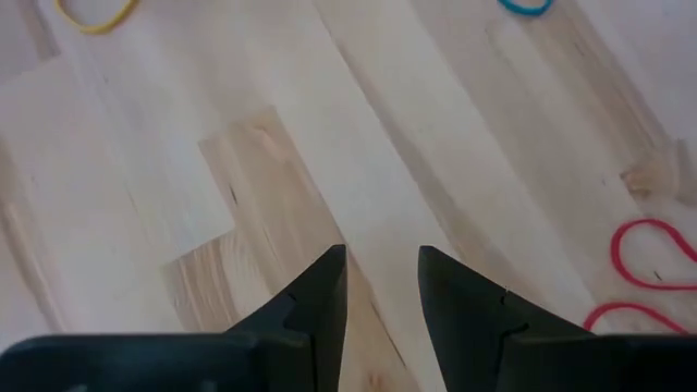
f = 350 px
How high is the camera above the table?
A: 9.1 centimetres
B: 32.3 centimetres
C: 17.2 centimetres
C

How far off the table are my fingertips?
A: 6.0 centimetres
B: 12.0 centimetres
A

